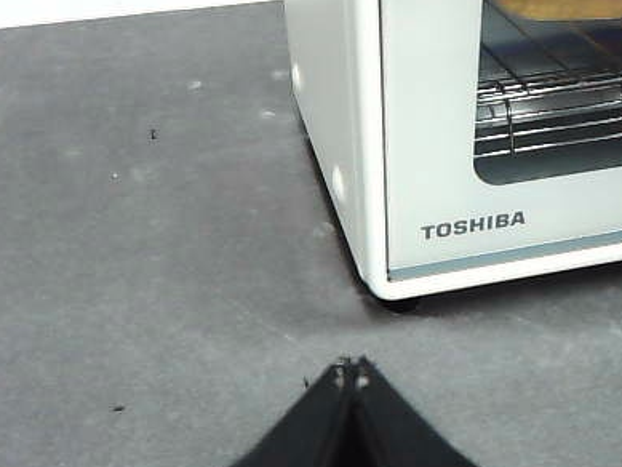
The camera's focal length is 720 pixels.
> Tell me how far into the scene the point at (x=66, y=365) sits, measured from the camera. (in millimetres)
About 305 millimetres from the camera.
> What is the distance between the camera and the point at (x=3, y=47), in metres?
Close to 0.649 metres.
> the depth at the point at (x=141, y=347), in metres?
The point at (x=141, y=347) sits about 0.310 metres away.
